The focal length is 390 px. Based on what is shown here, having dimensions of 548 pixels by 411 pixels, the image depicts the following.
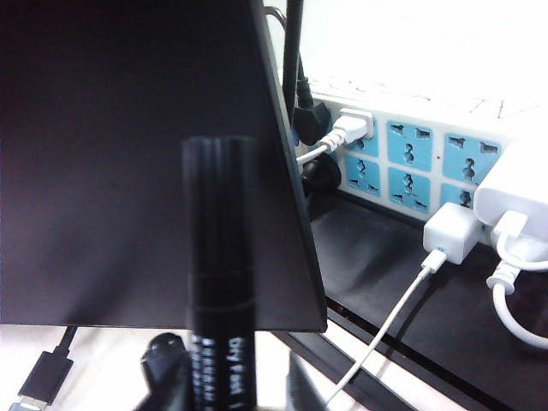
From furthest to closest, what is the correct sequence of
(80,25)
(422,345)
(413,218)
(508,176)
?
1. (413,218)
2. (422,345)
3. (508,176)
4. (80,25)

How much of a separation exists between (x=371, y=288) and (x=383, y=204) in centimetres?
8.8

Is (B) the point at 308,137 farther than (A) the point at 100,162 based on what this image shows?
Yes

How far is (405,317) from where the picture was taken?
0.239 metres

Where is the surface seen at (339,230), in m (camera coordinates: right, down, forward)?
(0.049, 0.022, 0.317)

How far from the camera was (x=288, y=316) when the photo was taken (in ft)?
0.612

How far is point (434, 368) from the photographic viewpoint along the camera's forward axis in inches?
8.39

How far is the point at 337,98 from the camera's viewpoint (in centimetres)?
30.0

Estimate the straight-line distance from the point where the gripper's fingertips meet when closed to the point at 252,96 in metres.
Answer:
0.073

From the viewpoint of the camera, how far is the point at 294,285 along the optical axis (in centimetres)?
17.1

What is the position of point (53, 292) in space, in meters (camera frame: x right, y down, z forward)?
(-0.120, 0.047, 0.209)

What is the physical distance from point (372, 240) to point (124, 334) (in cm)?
19.4

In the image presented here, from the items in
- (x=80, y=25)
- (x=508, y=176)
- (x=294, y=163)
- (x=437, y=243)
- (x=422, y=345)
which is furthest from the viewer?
(x=437, y=243)

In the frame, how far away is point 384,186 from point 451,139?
0.075m

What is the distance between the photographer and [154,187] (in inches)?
5.77

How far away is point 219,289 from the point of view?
0.237ft

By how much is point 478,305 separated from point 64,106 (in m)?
0.238

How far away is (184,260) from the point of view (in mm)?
173

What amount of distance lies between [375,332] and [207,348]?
0.187m

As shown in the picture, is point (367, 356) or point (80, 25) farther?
point (367, 356)

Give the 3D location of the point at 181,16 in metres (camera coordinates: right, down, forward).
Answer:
(-0.026, -0.050, 0.105)

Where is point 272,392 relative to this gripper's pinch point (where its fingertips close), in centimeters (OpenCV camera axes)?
(0.5, 7.0, 12.7)

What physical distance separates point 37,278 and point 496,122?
267mm

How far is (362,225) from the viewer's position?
0.316m

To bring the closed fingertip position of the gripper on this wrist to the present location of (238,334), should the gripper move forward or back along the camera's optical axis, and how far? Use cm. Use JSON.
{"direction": "back", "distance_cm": 2.2}

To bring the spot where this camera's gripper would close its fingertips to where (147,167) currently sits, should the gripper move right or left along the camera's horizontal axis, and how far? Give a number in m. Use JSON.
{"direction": "left", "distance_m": 0.038}
